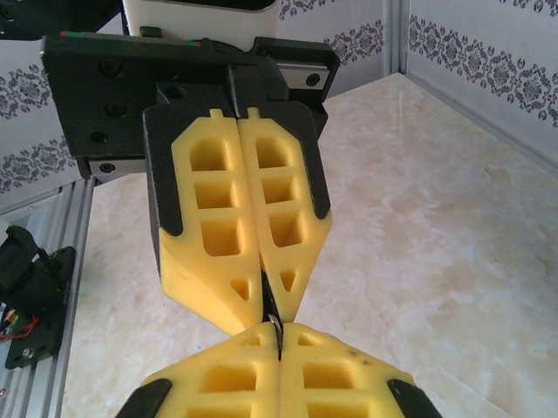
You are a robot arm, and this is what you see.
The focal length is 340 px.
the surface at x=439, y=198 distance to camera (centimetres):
49
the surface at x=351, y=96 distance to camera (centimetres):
73
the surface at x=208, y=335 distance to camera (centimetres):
42
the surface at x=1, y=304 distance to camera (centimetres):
52
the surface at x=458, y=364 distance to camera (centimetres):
34
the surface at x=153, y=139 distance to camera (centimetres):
9
